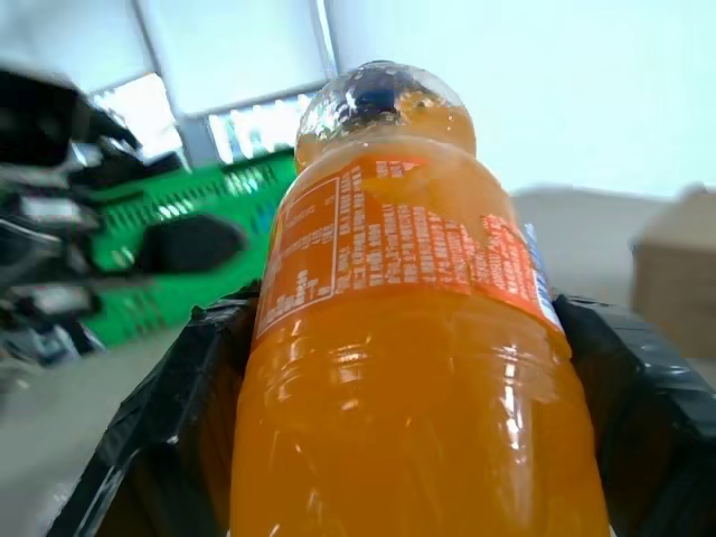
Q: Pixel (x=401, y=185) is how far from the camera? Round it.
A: 7 centimeters
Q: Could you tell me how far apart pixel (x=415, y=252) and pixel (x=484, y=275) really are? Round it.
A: 1 centimeter
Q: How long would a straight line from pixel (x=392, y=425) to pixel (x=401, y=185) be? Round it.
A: 4 centimeters
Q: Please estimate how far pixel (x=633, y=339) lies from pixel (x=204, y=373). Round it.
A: 7 centimeters
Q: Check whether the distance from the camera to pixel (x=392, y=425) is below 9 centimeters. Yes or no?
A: Yes
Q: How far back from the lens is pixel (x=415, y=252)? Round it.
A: 7 centimeters
